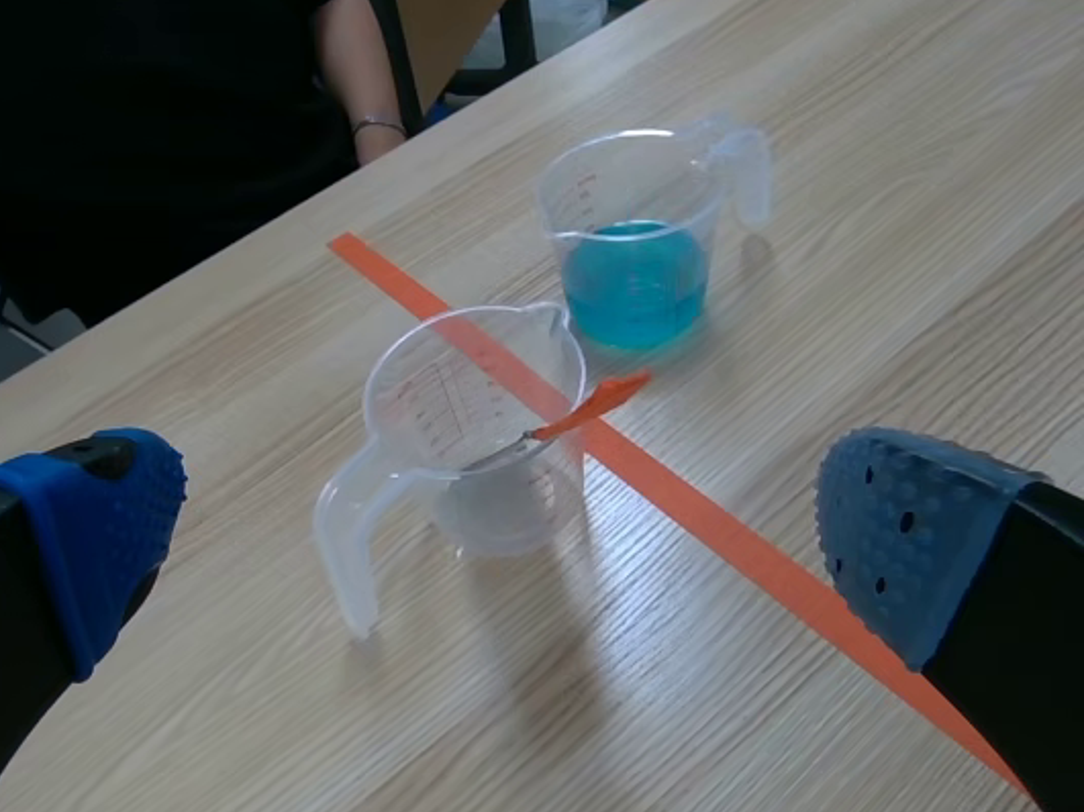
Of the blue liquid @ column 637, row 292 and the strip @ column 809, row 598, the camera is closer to the strip.
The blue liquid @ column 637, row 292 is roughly 7 cm across.
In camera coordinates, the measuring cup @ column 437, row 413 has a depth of 39 cm.
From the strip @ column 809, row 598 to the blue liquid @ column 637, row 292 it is 17 cm.
